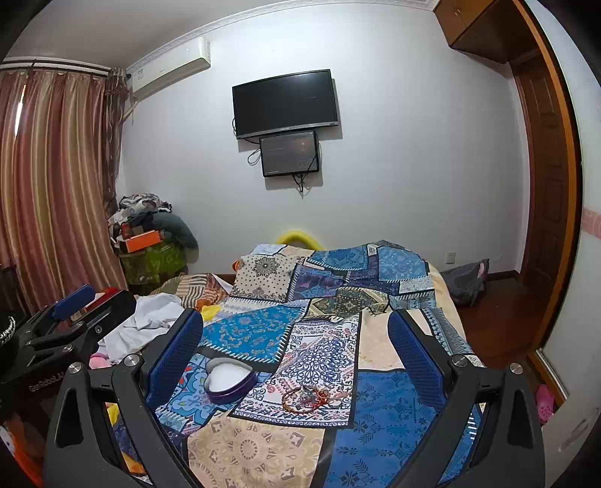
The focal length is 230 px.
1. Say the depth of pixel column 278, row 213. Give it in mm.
Looks like 1710 millimeters.
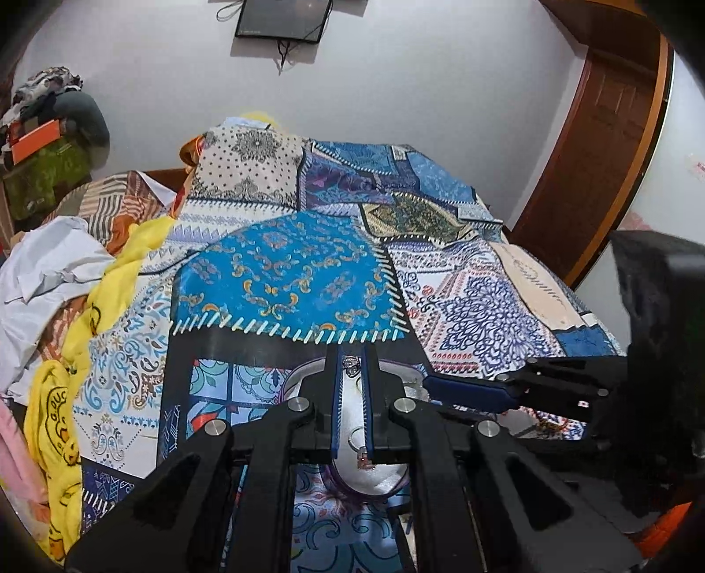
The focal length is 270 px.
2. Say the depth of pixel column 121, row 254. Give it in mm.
Looks like 316 millimeters.
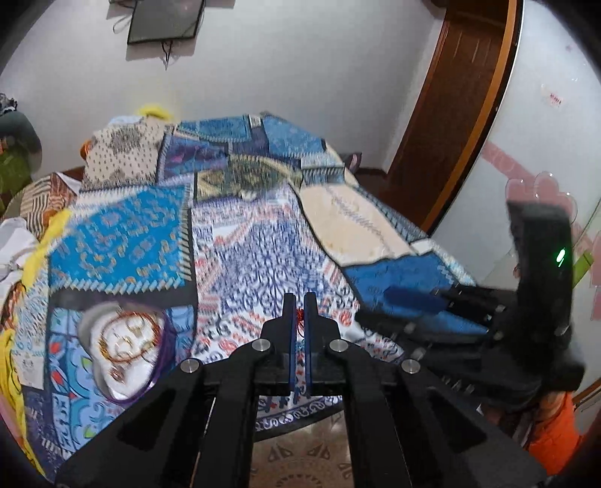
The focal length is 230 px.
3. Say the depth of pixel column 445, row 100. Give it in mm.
Looks like 1381 millimeters.
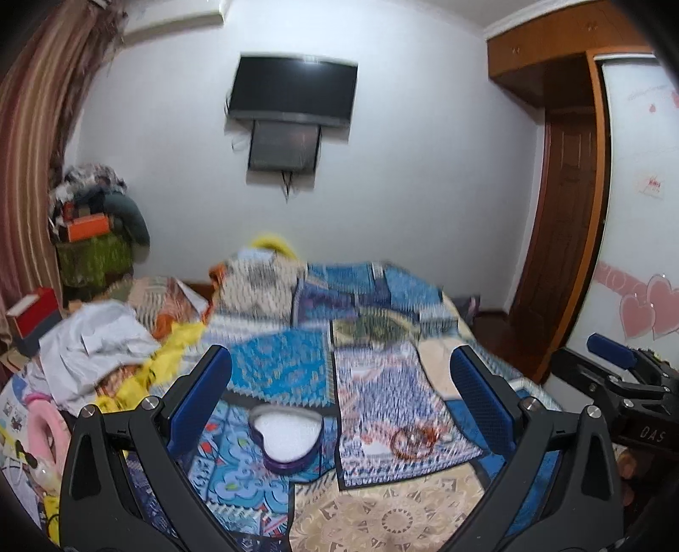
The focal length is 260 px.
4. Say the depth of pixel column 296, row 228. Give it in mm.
Looks like 1588 millimeters.
